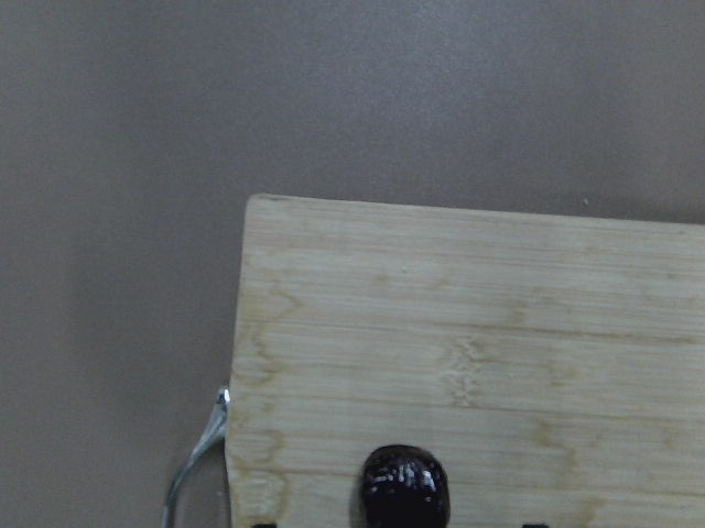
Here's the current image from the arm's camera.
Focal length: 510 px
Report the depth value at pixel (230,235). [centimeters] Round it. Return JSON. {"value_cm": 18}
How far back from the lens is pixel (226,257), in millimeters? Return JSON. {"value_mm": 178}
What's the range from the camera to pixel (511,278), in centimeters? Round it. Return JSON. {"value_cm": 16}
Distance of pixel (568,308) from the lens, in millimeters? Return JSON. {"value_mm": 163}
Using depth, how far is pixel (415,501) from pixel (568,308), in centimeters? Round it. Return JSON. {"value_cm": 8}
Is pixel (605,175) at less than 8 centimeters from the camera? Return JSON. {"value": false}
